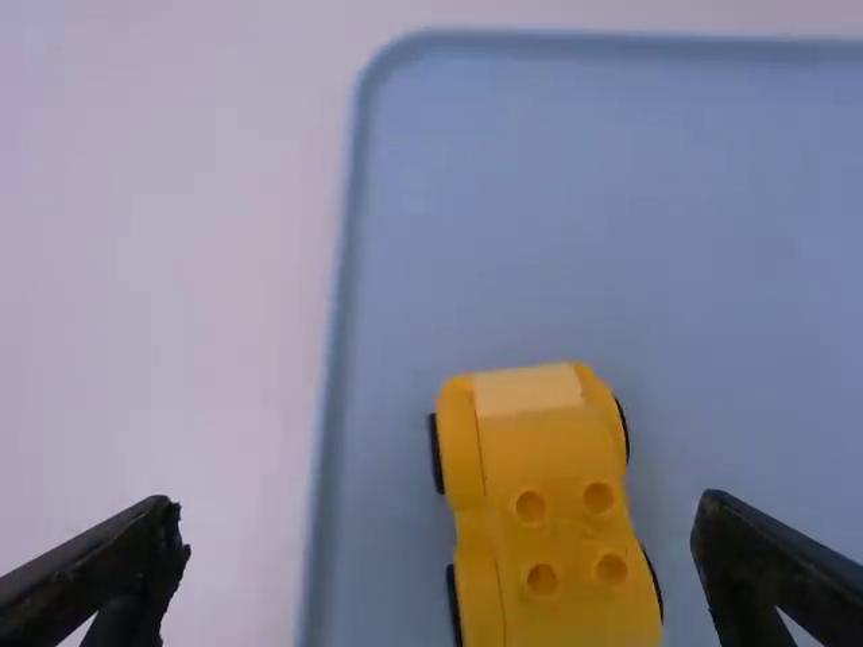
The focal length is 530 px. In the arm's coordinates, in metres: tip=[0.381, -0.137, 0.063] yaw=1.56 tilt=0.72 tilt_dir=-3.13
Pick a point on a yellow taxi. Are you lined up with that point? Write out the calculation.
Yellow taxi: pixel (546, 500)
Where the gripper would land if lowered straight down: (442, 504)
Gap right in the picture: about 0.027 m
Gap up in the picture: about 0.002 m
Picture right, in the arm's axes = (cos(yaw), sin(yaw)) = (cos(1.56), sin(1.56)) = (0.011, 1.000)
Picture up, in the arm's axes = (-sin(yaw), cos(yaw)) = (-1.000, 0.011)
Move = gap right * picture right + gap up * picture up = 0.027 * (0.011, 1.000) + 0.002 * (-1.000, 0.011) = (-0.002, 0.027) m
New position = tip + move = (0.381, -0.137) + (-0.002, 0.027) = (0.379, -0.110) m
Distance to move = sqrt((-0.002)^2 + 0.027^2) = 0.027 m
Lined up (within 0.02 m)? 0.027 >= 0.02, so no
